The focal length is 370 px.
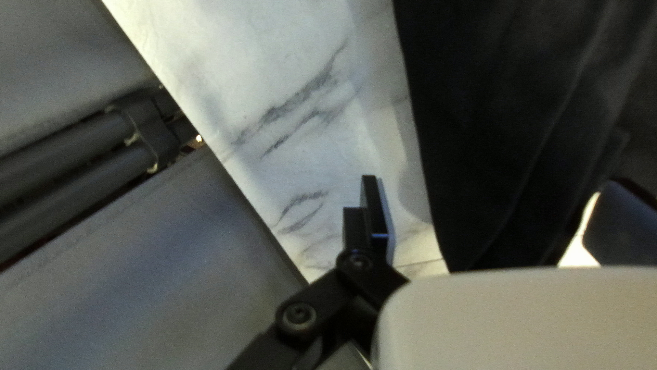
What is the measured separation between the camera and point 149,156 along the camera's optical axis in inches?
9.62

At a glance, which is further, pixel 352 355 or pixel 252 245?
pixel 352 355

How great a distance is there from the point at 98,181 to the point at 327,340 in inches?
7.20

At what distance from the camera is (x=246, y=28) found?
0.646 ft

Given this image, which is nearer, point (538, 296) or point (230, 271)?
point (538, 296)

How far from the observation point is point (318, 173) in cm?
22.9

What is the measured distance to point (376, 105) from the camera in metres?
0.19

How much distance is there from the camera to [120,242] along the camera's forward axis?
8.83 inches

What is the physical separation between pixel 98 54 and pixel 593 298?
0.28 meters

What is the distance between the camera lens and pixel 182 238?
25.3 cm

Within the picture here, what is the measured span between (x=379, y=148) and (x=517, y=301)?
5.39 inches

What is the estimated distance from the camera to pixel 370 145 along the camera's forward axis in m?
0.20

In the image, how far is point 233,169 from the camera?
0.836ft

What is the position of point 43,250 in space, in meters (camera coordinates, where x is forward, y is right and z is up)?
(0.195, -0.149, -0.028)

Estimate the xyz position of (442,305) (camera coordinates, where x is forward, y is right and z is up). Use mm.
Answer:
(75, 22, -22)

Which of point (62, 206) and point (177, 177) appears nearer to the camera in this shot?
point (62, 206)

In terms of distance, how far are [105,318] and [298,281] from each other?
0.14m

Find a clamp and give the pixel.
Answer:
(151, 133)
